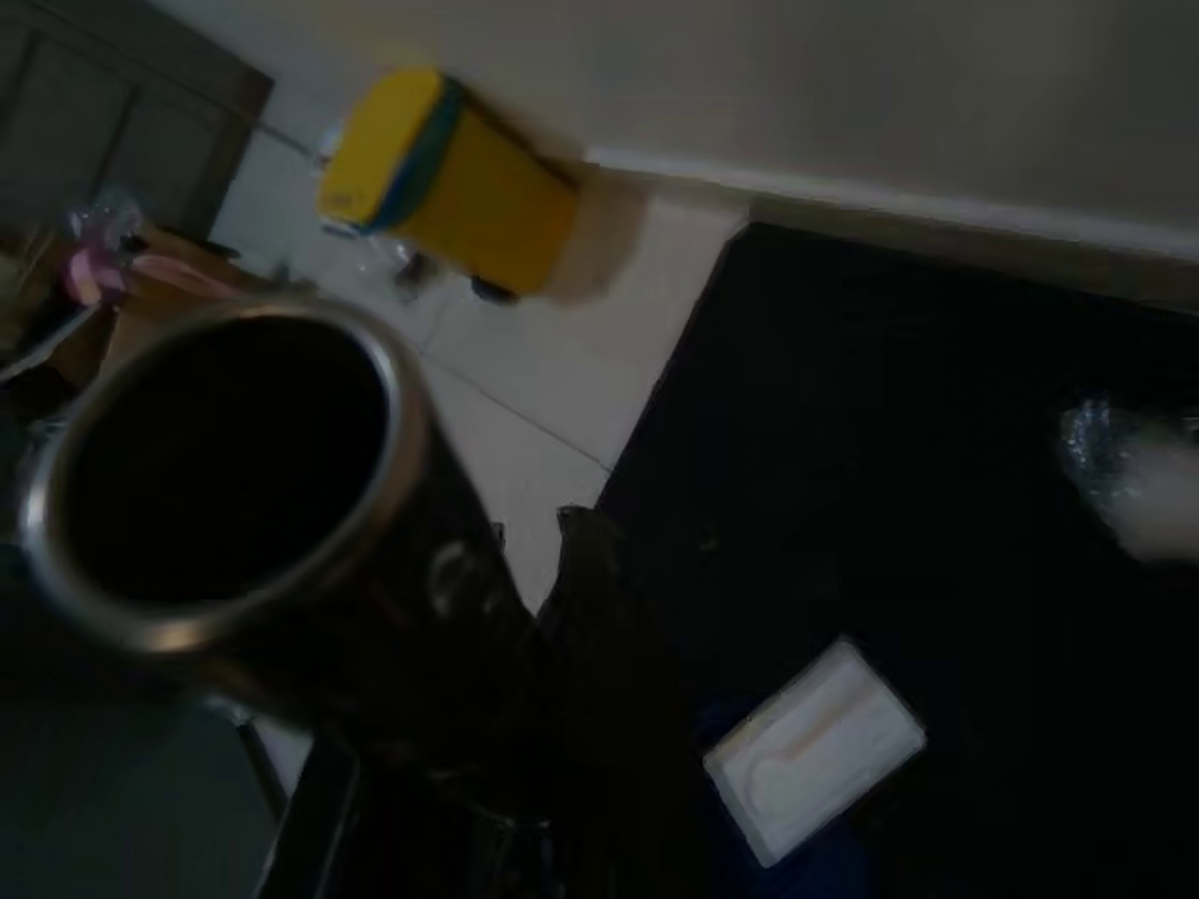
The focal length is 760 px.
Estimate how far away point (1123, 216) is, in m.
0.54
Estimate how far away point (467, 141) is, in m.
1.02
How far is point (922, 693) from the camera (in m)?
0.61
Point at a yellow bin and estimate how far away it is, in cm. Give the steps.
Position in the image: (422, 169)
Endpoints: (425, 248), (484, 119)
Size in pixels = √((484 - 425)² + (248 - 119)²) = 142 px
Physical size ≈ 19.4 cm
Distance from the camera = focal length × physical size / size in pixels = 760 × 19.4 / 142 = 103.8 cm
